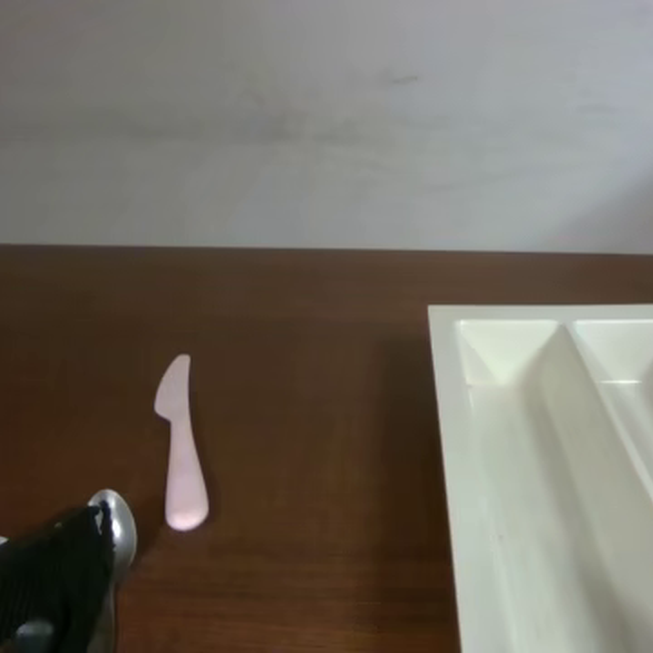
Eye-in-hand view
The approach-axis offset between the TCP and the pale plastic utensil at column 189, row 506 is 6in.
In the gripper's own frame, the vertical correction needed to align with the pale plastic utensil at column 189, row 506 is 6in down.
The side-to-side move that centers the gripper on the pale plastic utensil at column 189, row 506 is 4in left.
